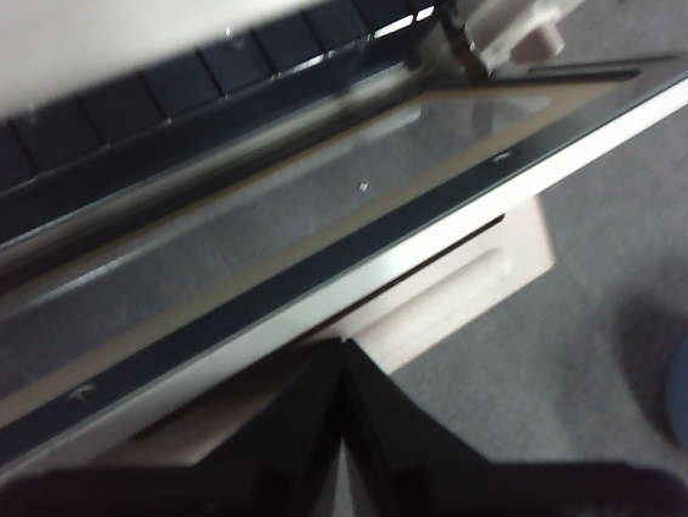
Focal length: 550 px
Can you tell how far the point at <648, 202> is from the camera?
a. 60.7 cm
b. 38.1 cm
b
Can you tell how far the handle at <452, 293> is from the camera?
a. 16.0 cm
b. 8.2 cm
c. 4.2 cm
a
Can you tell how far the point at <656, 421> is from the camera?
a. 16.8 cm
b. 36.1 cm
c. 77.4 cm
b
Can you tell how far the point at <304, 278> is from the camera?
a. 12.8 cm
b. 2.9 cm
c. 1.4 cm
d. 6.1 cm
a
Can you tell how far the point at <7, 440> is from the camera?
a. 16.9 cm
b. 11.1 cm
b
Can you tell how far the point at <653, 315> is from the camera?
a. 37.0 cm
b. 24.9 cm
a
